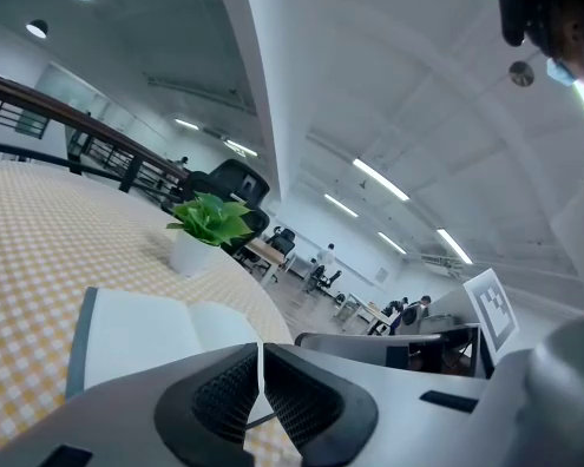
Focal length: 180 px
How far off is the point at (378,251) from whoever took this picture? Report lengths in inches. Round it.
The depth is 236 in.
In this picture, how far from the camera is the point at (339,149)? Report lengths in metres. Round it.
The camera is 4.23 m from the point at (339,149).
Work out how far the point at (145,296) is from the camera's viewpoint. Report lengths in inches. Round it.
I'd estimate 8 in.
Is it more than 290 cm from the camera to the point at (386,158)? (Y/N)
Y.
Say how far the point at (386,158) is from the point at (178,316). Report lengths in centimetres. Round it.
Close to 455 cm.
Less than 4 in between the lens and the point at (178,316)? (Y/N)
N.
